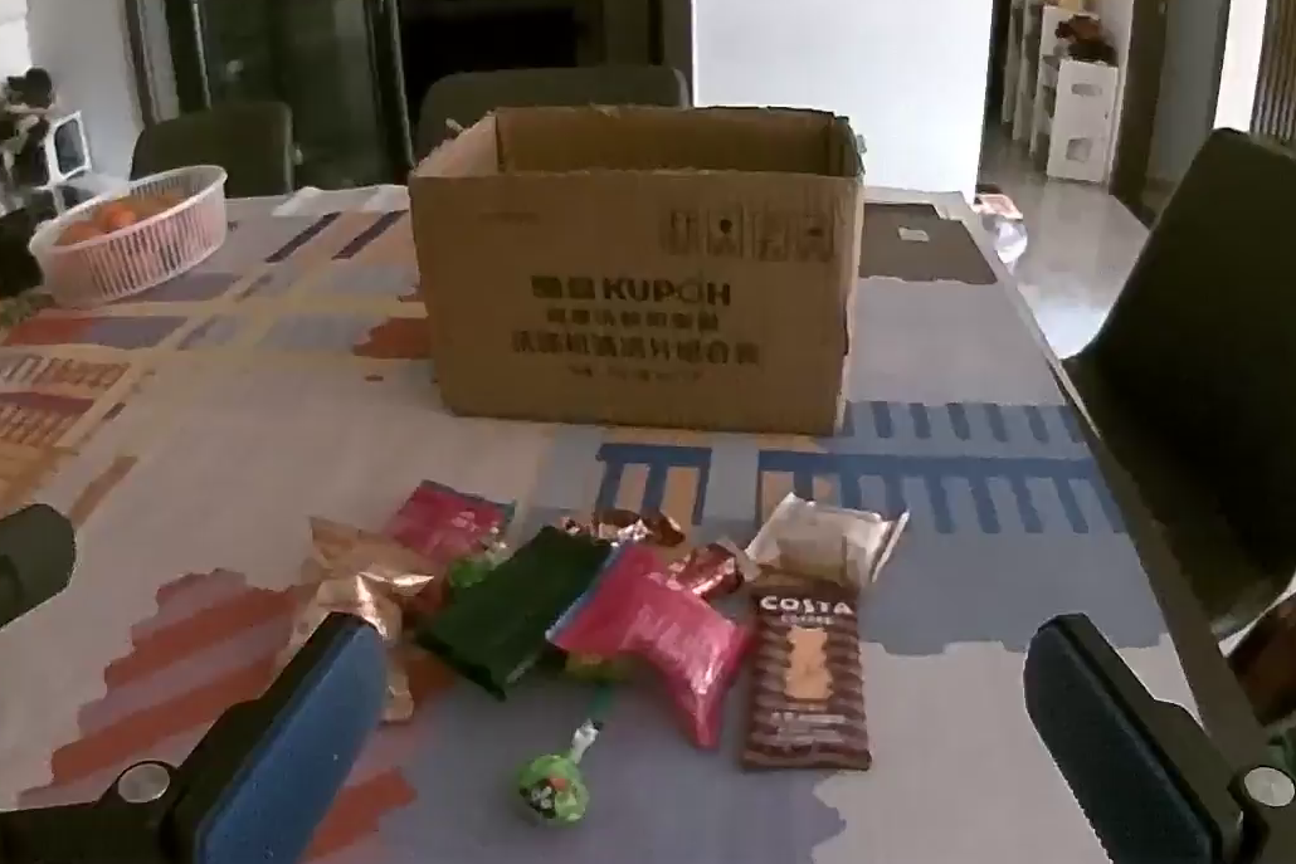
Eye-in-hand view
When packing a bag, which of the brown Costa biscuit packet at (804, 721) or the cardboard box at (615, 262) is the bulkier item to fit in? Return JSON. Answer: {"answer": "the cardboard box"}
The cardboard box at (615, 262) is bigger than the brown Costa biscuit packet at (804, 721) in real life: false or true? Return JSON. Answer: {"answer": "true"}
